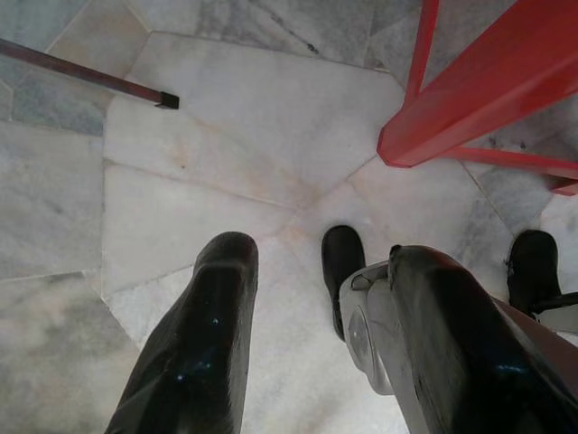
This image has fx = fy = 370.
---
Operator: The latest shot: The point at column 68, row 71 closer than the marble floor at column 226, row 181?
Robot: yes
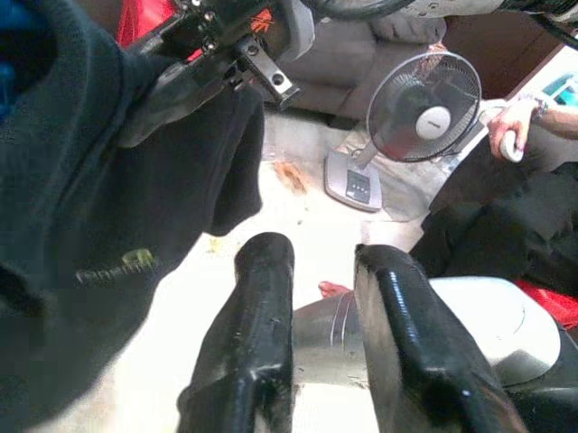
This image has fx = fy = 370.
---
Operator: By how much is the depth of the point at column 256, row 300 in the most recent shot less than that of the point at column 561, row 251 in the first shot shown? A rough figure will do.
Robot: 22 inches
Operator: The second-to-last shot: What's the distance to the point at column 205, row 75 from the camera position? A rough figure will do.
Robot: roughly 25 inches
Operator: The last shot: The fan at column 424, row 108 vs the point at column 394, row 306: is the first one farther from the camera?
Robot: yes
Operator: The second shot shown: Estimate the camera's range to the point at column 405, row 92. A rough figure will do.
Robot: roughly 40 inches
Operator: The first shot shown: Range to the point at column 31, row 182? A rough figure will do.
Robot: roughly 25 inches
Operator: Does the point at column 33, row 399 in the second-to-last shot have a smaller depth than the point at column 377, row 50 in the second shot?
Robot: yes
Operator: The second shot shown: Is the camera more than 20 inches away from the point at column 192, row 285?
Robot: yes
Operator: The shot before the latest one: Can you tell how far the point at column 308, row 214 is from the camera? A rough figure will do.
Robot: roughly 25 inches
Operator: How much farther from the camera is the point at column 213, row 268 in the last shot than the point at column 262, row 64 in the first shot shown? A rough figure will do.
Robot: 12 inches
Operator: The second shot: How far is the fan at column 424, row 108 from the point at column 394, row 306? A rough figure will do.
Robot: roughly 42 inches
